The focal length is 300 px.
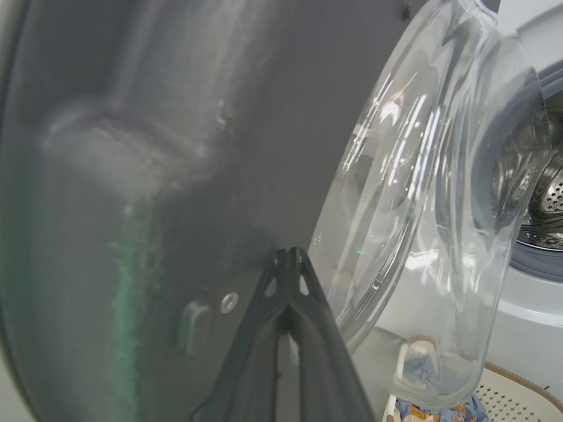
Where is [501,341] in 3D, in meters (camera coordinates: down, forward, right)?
(0.225, 0.494, 0.379)

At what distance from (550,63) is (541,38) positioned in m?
0.031

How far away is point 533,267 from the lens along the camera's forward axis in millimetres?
431

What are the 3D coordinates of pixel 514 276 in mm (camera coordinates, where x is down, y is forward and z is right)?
(103, 450, 365)

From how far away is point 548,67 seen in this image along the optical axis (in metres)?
0.320

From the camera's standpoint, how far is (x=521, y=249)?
0.429 metres

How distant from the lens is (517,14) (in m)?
0.300

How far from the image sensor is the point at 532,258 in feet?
1.406

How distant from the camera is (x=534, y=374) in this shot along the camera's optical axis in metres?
0.497

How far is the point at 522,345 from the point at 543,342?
0.031m

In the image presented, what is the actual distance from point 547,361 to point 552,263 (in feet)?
0.627

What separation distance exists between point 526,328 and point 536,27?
44.5cm

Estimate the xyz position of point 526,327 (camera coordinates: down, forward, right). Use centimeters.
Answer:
(19.2, 46.4, 39.9)

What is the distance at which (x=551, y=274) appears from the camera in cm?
42.5

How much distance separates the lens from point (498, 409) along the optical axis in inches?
18.92

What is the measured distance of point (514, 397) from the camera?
0.462 meters
